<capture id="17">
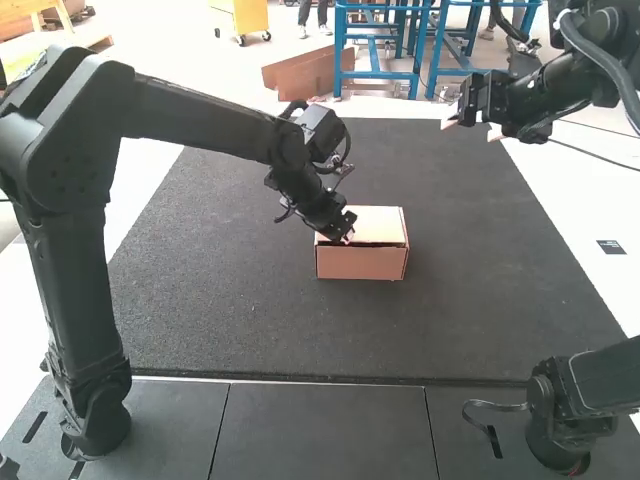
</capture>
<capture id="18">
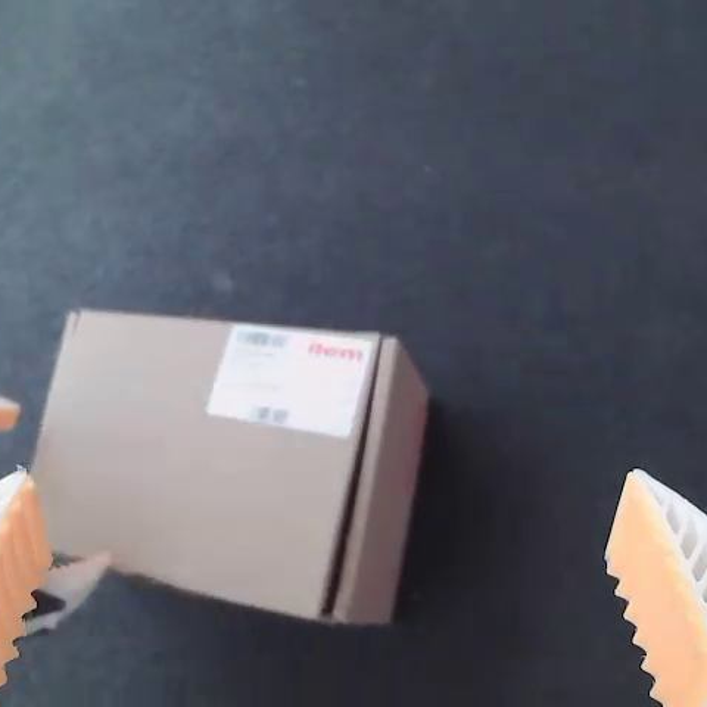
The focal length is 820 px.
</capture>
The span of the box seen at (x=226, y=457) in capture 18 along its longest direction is 195 millimeters.
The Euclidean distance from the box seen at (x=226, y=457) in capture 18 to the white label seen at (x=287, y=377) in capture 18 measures 45 millimeters.
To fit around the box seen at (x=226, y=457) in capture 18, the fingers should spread 125 millimeters.
